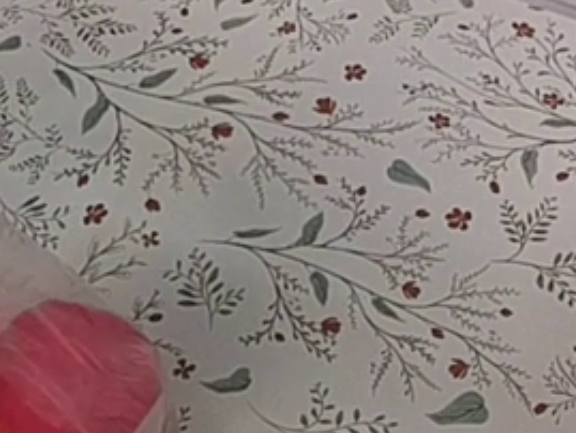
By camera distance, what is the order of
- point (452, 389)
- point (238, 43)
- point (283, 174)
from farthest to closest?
1. point (238, 43)
2. point (283, 174)
3. point (452, 389)

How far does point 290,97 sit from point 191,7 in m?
0.13

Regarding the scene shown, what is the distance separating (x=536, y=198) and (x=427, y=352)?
134 millimetres

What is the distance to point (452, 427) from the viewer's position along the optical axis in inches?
14.98

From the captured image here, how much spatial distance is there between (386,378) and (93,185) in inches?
9.24

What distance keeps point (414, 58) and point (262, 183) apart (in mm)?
159

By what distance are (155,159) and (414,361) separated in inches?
8.70

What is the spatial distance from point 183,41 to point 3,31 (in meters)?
0.17

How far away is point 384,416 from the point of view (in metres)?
0.39

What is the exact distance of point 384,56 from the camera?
0.54 metres

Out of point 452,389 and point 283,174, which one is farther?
point 283,174

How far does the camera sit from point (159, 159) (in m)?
0.49

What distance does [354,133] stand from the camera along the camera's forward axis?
1.631 feet

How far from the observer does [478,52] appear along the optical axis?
537mm

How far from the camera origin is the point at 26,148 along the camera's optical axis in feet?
1.67

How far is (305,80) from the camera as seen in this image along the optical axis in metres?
0.53

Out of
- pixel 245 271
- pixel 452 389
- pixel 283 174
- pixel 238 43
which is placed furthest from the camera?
pixel 238 43

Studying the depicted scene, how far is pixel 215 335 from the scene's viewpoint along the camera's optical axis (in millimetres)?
418

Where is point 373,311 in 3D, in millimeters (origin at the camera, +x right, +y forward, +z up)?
(50, 422, -55)

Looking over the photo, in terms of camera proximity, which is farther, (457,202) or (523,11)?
(523,11)

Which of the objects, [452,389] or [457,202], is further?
[457,202]

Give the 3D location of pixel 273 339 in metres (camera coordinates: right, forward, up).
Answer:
(-0.008, 0.415, -0.071)

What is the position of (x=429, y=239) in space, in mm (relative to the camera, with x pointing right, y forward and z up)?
(88, 448, -13)
